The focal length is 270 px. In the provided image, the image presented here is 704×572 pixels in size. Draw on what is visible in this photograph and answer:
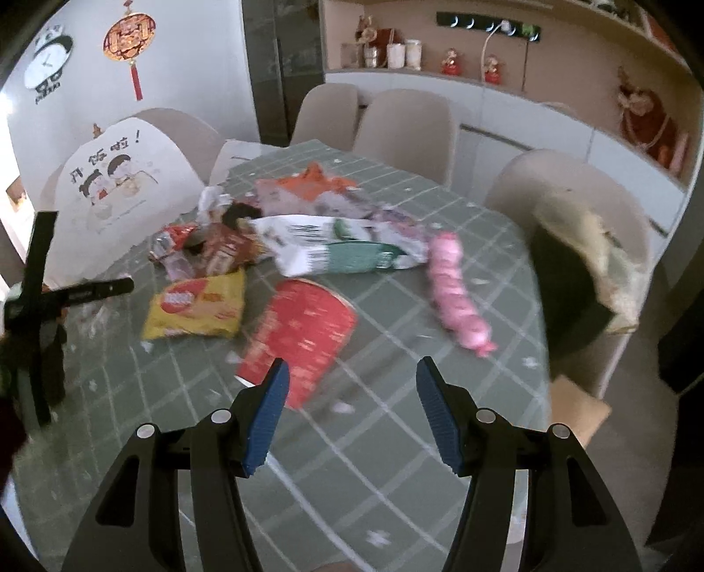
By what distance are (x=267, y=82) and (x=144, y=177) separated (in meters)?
1.57

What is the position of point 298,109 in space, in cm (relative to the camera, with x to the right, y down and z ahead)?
(-33.2, -114.2, 136.4)

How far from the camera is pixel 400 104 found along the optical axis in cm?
79.1

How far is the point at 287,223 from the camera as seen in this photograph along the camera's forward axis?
220 mm

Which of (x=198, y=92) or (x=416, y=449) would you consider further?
(x=198, y=92)

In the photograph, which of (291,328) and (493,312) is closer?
(291,328)

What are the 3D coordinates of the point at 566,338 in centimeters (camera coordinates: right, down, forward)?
(33.6, 6.7, 32.5)

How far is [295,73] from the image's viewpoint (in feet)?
3.86

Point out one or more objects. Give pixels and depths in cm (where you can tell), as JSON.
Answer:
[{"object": "yellowish liner", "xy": [591, 238]}, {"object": "white-green bag", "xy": [335, 251], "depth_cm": 22.0}, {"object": "red cup", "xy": [304, 335], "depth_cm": 17.9}, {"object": "pink sausage pack", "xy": [453, 295], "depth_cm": 23.8}]

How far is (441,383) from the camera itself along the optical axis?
3.68 inches

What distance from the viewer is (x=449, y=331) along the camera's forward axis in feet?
0.78

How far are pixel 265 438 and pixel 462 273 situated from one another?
270mm

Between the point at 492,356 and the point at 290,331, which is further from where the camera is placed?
the point at 492,356

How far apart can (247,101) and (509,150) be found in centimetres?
183.9

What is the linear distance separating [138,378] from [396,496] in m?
0.26

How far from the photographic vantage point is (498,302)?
0.846 ft

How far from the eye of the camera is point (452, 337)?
0.23m

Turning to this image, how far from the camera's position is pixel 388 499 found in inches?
5.85
